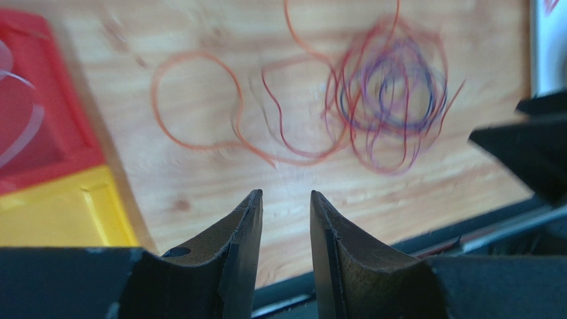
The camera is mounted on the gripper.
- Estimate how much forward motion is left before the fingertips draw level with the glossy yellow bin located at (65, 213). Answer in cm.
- around 3.4 cm
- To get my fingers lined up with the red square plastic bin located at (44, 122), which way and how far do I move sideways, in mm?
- left by 183 mm
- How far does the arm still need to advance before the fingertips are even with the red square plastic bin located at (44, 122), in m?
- around 0.077 m
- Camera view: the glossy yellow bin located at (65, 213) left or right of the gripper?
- left
